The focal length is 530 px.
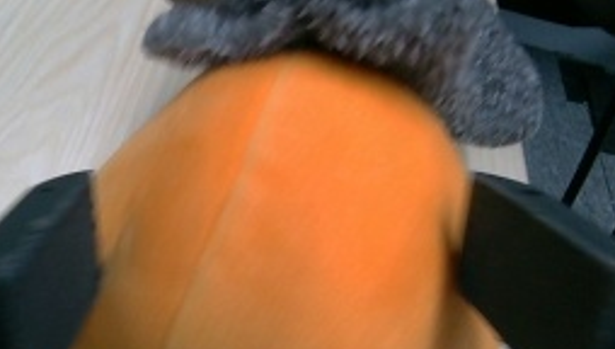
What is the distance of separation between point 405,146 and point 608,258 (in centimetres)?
5.4

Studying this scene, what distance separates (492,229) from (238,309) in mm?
45

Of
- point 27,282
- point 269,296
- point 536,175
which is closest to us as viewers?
point 27,282

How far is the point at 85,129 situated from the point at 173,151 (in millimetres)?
176

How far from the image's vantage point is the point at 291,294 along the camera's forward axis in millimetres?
84

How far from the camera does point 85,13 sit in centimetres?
30.9

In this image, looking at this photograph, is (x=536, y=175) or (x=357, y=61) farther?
(x=536, y=175)

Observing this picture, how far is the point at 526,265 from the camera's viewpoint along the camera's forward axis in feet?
0.283

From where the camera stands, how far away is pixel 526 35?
1.469 metres

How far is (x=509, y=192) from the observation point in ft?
0.304

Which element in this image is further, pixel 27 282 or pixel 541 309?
pixel 541 309

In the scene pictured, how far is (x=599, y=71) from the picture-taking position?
58.67 inches

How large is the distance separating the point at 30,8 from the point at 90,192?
27.7 centimetres

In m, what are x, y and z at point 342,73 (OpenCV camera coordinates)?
(0.008, -0.024, 0.125)

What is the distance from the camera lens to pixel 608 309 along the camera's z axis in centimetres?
7.2

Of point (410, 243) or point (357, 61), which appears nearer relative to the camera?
point (410, 243)

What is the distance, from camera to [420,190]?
0.341ft

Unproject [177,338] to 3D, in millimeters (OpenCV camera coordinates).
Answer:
(-20, 25, 80)

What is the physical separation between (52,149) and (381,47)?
0.588 feet

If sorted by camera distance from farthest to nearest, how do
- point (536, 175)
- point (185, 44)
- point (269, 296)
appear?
1. point (536, 175)
2. point (185, 44)
3. point (269, 296)

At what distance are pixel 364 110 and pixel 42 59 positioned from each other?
0.758 ft

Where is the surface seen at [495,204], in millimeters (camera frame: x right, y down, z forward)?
(31, 5, 94)

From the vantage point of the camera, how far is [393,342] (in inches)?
4.26
